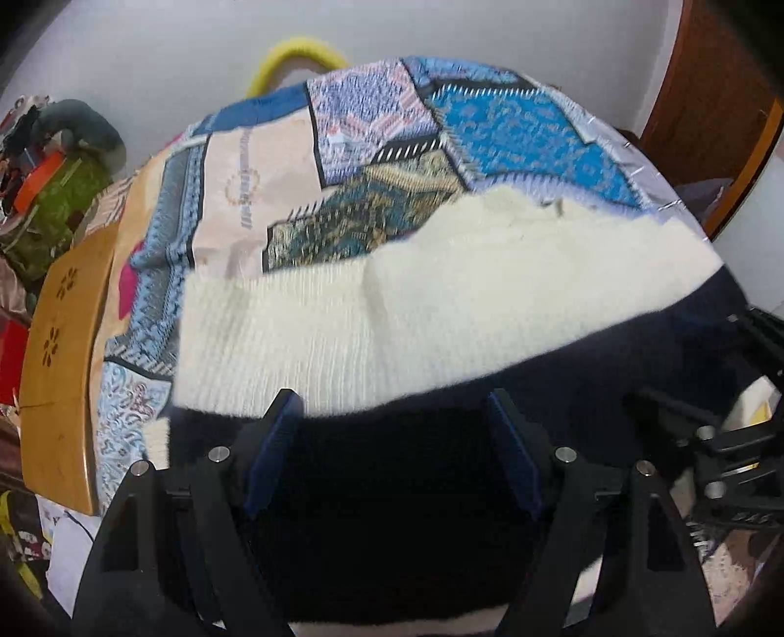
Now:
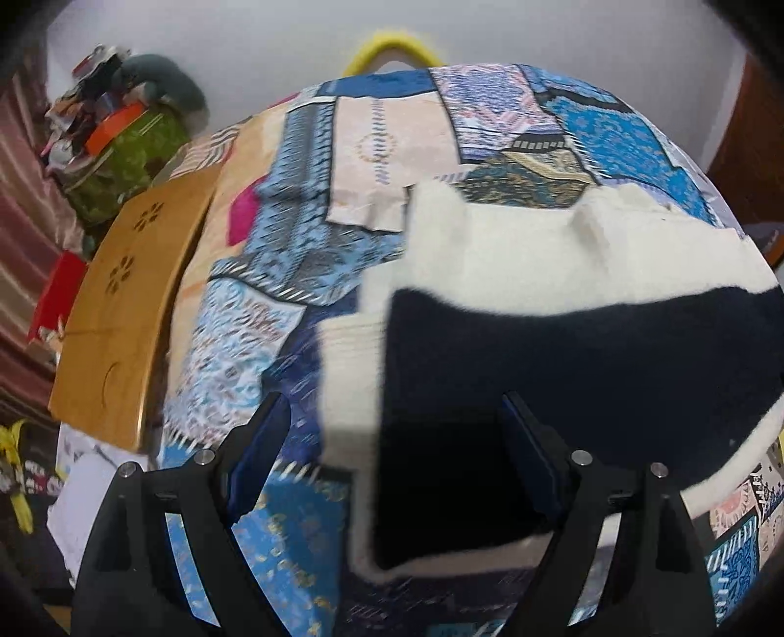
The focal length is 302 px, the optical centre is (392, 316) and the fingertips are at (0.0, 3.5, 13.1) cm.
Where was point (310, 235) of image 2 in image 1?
[178, 301]
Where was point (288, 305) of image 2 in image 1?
[159, 381]
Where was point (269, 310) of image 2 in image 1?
[145, 388]
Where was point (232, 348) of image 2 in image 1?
[121, 430]
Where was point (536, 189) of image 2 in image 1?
[391, 211]
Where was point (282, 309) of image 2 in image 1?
[155, 386]
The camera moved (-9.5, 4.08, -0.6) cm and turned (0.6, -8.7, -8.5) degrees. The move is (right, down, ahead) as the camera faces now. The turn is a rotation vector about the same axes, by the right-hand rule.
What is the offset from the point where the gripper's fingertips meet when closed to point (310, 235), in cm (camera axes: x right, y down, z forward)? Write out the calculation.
Match in image 1: (178, 301)
Lens distortion: too large to triangulate
Depth: about 30.1 cm
Right of the camera: about -8.7 cm
Down from the camera: about -8.5 cm
From the fingertips = (right, down, depth) - fingertips = (-8.7, -8.5, 30.1) - (0.0, 3.5, 13.1) = (-8.7, -12.0, 17.0) cm
Between the fingers? no
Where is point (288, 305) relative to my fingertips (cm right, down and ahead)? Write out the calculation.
Match in image 1: (159, 381)
Lens distortion: too large to triangulate
Depth: about 24.3 cm
Right of the camera: about -8.8 cm
Down from the camera: about -0.9 cm
From the fingertips = (right, down, depth) - fingertips = (-8.8, -0.9, 24.3) - (0.0, 3.5, 13.1) = (-8.8, -4.4, 11.2) cm
Between the fingers? no
